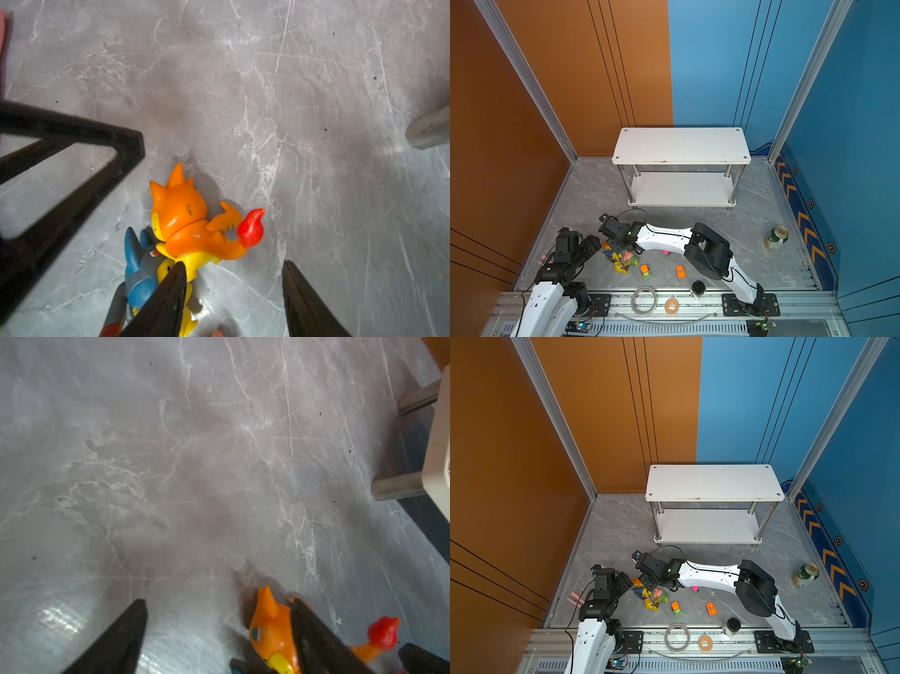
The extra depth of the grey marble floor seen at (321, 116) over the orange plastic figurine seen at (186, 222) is 41 millimeters.
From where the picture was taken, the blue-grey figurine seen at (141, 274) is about 122 millimeters away.
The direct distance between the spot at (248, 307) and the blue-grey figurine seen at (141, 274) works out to 84 millimeters.
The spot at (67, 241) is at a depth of 76 millimeters.
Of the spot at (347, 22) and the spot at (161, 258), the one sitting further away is the spot at (347, 22).
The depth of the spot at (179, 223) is 123 millimeters.
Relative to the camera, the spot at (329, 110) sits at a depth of 166 millimeters.
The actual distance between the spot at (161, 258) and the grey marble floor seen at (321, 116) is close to 166 millimeters.
